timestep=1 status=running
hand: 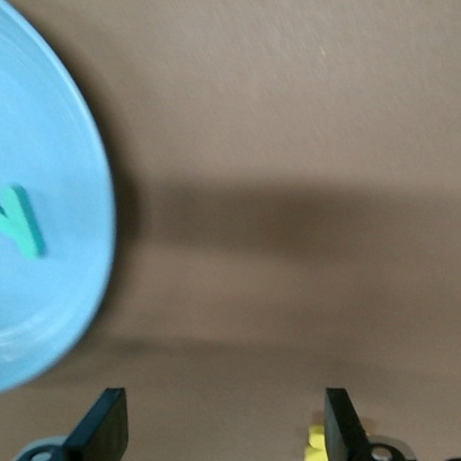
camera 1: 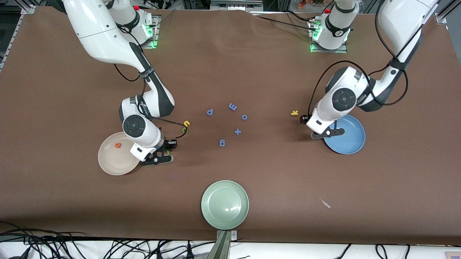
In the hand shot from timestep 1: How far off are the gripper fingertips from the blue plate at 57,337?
Approximately 91 mm

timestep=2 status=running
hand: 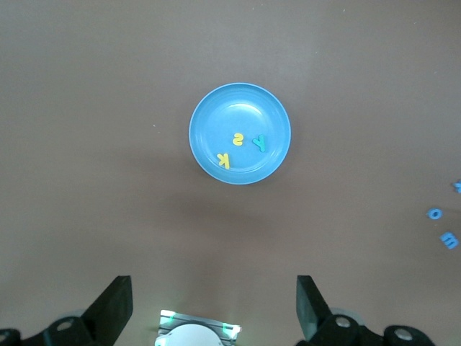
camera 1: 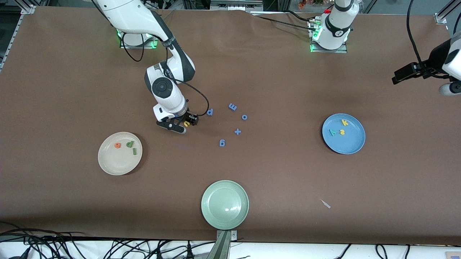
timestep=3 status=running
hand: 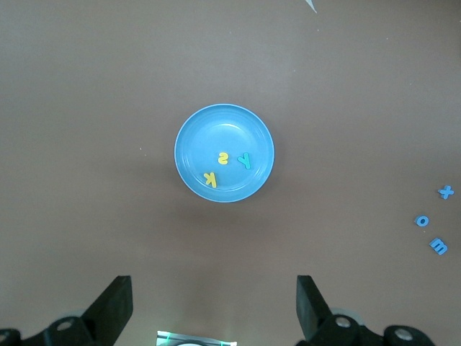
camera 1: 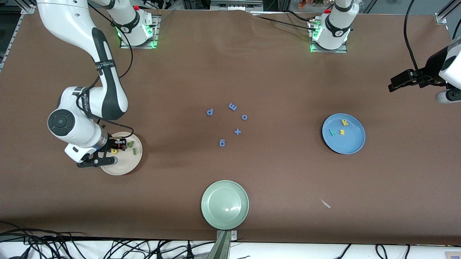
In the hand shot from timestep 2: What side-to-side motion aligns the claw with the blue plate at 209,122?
37 mm to the left

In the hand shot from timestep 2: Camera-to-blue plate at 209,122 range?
Approximately 553 mm

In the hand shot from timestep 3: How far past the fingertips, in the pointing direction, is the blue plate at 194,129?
Approximately 404 mm

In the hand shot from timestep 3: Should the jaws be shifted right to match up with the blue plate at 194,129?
No

